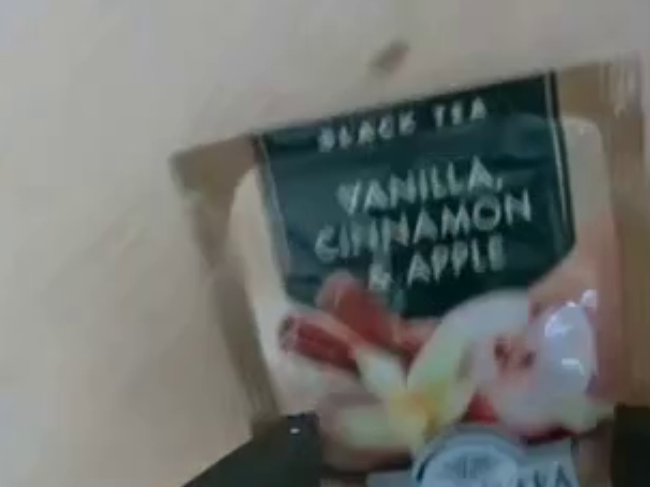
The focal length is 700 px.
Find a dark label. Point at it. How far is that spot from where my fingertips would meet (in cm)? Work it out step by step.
Where the fingertips would meet: pixel (460, 426), depth: about 11.0 cm
Dark label: pixel (417, 187), depth: about 9.2 cm
Forward = object depth - fingertip depth = 9.2 - 11.0 = -1.8 cm
Right of the fingertips: about -0.7 cm
Down from the fingertips: about -3.4 cm
Total distance = sqrt(forward^2 + right^2 + down^2) = sqrt((-1.8)^2 + (-0.7)^2 + (-3.4)^2) = 3.9 cm
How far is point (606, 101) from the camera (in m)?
0.091
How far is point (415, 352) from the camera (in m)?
0.096
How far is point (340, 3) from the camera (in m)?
0.094
